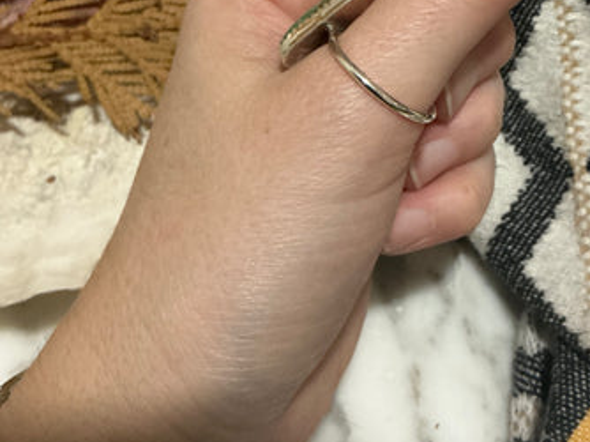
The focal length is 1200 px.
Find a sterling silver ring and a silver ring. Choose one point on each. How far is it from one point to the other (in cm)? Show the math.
Sterling silver ring: at (331, 30), depth ≈ 17.1 cm
Silver ring: at (373, 83), depth ≈ 16.4 cm
Difference in the image plane ≈ 1.0 cm
Depth difference = 17.1 − 16.4 = 0.7 cm
Total distance = √(difference in the image plane² + depth difference²) = √(1.0² + 0.7²) = 1.2 cm
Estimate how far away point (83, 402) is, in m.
0.17
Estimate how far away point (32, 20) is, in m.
0.22
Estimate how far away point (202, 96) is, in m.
0.18
